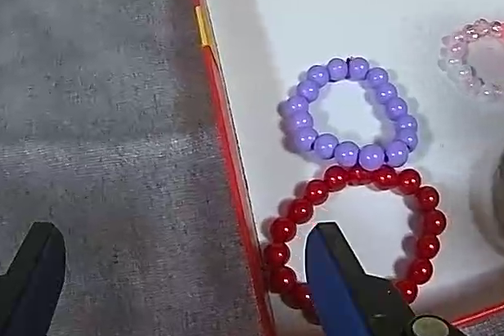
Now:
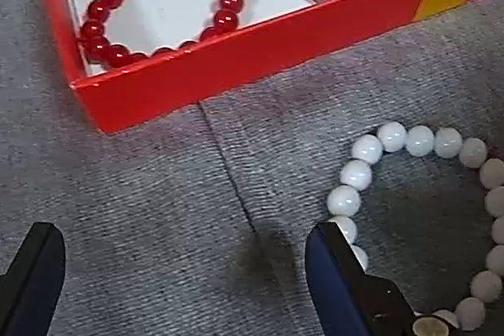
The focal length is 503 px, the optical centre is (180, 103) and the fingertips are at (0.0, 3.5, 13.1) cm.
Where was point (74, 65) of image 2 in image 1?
[258, 301]
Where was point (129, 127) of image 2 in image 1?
out of view
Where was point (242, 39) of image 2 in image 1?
[444, 305]
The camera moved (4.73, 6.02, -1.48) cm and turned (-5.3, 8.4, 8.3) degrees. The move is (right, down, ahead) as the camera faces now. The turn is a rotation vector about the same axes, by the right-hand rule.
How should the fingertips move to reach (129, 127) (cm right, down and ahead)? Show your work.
Match in image 1: out of view, so can't triangulate
Estimated depth ≈ 16.8 cm
Right of the camera = (x - centre x) · depth / focal length = (129 - 180) · 16.8 / 503 = -1.7 cm
Down from the camera = (y - centre y) · depth / focal length = (127 - 103) · 16.8 / 503 = 0.8 cm
Offset = (right, down, depth) - fingertips = (-1.7, 0.8, 16.8) - (0.0, 3.5, 13.1) = (-1.7, -2.7, 3.7) cm
Between the fingers? no
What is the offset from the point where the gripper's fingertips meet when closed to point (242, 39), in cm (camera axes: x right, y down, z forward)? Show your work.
Match in image 1: (444, 305)
Lens distortion: too large to triangulate
Estimated depth ≈ 14.8 cm
Right of the camera = (x - centre x) · depth / focal length = (242 - 180) · 14.8 / 503 = 1.8 cm
Down from the camera = (y - centre y) · depth / focal length = (39 - 103) · 14.8 / 503 = -1.9 cm
Offset = (right, down, depth) - fingertips = (1.8, -1.9, 14.8) - (0.0, 3.5, 13.1) = (1.8, -5.4, 1.7) cm
Between the fingers? no
